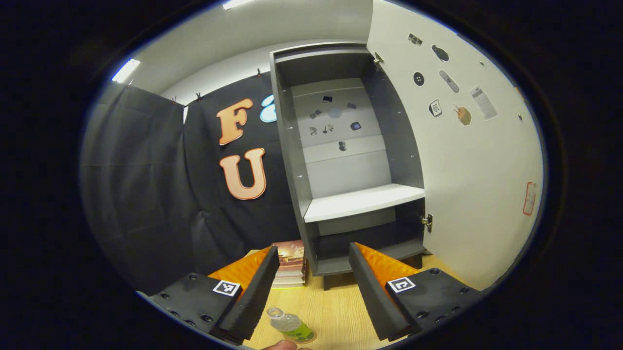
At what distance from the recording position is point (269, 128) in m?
0.815

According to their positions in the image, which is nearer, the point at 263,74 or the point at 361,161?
the point at 361,161

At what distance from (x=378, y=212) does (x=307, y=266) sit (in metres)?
0.407

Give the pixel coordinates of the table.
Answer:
[336,316]

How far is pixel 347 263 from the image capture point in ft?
1.273

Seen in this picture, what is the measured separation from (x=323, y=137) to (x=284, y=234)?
639mm

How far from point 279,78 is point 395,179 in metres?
0.614

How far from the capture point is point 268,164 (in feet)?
2.674

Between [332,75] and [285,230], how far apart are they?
94.9 centimetres

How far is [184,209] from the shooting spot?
690 millimetres

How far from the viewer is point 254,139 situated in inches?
32.35

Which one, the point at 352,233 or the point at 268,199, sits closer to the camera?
the point at 352,233

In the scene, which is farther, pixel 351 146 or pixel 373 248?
pixel 351 146

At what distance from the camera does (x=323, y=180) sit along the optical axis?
0.655 meters

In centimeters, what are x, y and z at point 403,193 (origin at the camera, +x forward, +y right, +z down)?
(38.9, 26.9, 5.6)

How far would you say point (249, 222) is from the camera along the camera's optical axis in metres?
0.852

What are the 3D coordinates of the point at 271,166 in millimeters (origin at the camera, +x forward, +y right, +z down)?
(814, -211, -61)

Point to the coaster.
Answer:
(313, 338)

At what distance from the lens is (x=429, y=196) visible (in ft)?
1.077

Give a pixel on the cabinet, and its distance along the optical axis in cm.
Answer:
(340, 160), 64.0 cm
